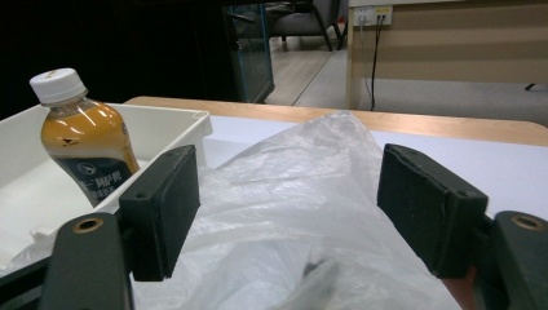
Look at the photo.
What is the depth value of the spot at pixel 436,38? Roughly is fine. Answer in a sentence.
Seen from the camera, the spot at pixel 436,38 lies at a depth of 1.27 m.
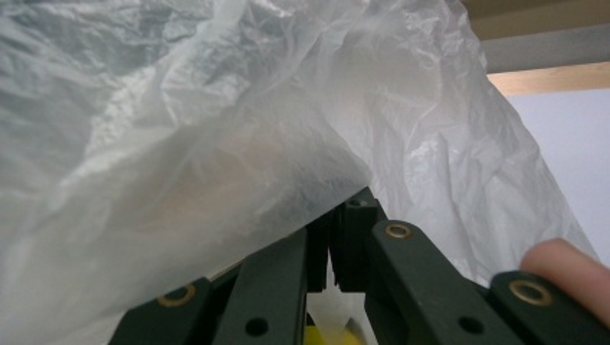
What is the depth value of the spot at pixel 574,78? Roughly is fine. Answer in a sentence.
Seen from the camera, the spot at pixel 574,78 lies at a depth of 0.34 m.
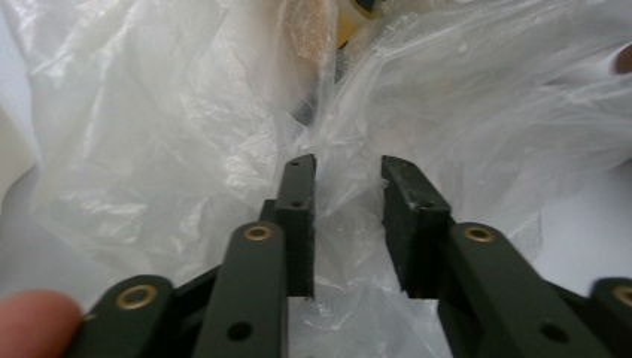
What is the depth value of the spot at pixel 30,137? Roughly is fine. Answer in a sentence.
Seen from the camera, the spot at pixel 30,137 lies at a depth of 0.09 m.
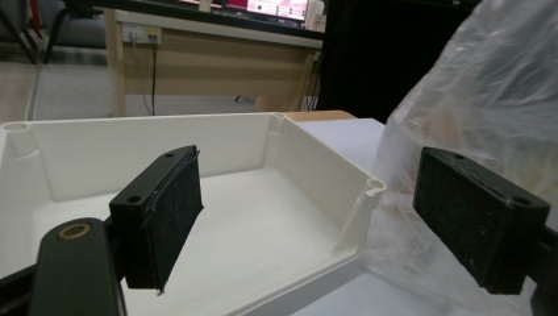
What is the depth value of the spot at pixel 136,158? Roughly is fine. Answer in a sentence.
Seen from the camera, the spot at pixel 136,158 lies at a depth of 0.31 m.
